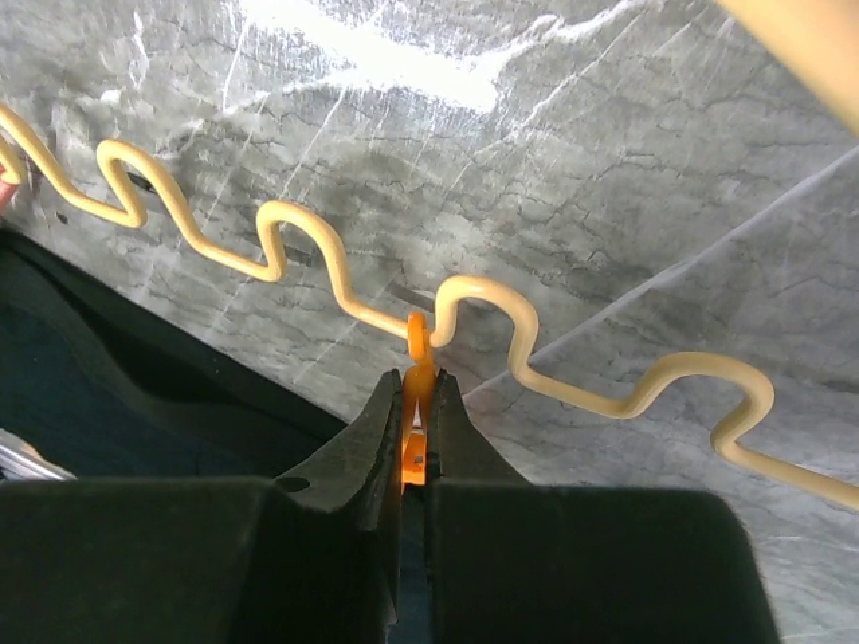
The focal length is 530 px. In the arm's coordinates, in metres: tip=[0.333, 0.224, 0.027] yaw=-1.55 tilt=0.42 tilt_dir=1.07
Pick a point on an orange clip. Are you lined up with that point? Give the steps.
Orange clip: pixel (419, 381)
Going straight down, the gripper lands at: (437, 355)
Error right in the picture: about 0.005 m, after correcting for the viewing angle (in raw pixels, the point is left of the landing spot)
Error up in the picture: about 0.013 m, after correcting for the viewing angle (in raw pixels, the point is below the landing spot)
Picture right, in the arm's axes = (cos(yaw), sin(yaw)) = (cos(-1.55), sin(-1.55)) = (0.021, -1.000)
Picture up, in the arm's axes = (-sin(yaw), cos(yaw)) = (1.000, 0.021)
Move = error right * picture right + error up * picture up = 0.005 * (0.021, -1.000) + 0.013 * (1.000, 0.021) = (0.013, -0.005) m
New position = tip + move = (0.333, 0.224) + (0.013, -0.005) = (0.346, 0.219) m
Distance to move = sqrt(0.013^2 + (-0.005)^2) = 0.014 m
Lined up (within 0.02 m)? 0.014 < 0.02, so yes
